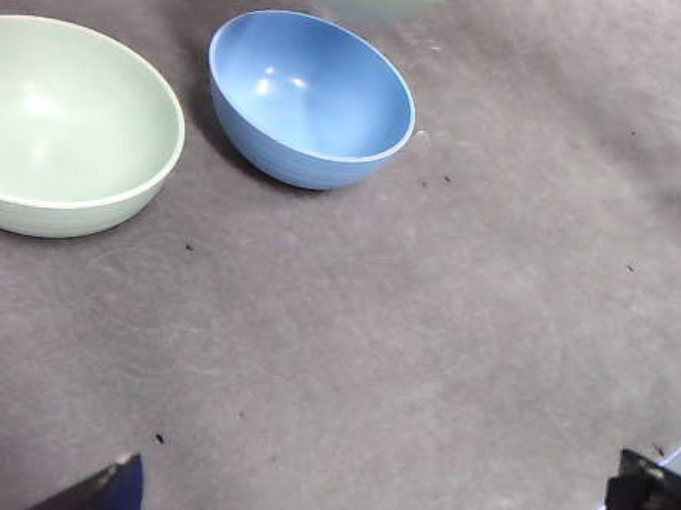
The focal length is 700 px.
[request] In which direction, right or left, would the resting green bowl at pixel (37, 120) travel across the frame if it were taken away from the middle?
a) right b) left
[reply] b
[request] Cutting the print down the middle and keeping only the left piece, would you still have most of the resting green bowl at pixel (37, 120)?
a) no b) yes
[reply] b
